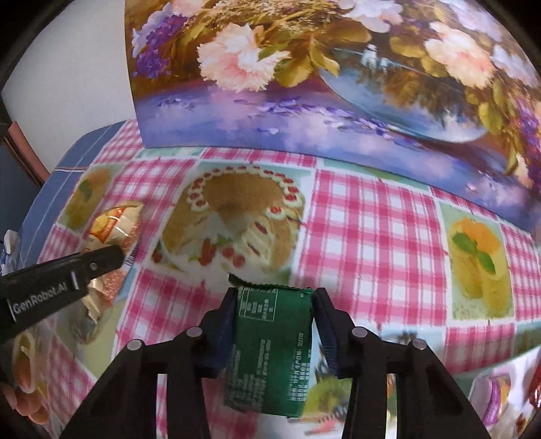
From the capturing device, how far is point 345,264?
137 millimetres

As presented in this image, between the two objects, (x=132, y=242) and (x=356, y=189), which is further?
(x=356, y=189)

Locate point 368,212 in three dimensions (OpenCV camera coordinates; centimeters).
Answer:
(7.6, -2.0, 15.5)

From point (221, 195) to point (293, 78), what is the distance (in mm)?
121

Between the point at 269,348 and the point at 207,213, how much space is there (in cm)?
11.7

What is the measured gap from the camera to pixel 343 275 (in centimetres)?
13.4

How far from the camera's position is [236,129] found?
0.19 metres

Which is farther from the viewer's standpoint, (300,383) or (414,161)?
(414,161)

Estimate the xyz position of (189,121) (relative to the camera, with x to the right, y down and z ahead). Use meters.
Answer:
(-0.093, -0.128, 0.189)

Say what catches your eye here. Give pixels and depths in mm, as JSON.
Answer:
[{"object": "green packet", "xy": [270, 347], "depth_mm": 95}]

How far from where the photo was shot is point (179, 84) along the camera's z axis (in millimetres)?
157

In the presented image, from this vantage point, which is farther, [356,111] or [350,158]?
[350,158]

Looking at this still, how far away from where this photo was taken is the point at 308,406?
9.5cm

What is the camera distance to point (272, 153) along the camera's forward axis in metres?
0.20

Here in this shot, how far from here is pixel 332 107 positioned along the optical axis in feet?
0.48

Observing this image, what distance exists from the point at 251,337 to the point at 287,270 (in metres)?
0.05

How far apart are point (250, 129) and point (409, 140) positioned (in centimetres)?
15.2

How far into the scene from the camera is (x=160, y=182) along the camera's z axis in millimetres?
190
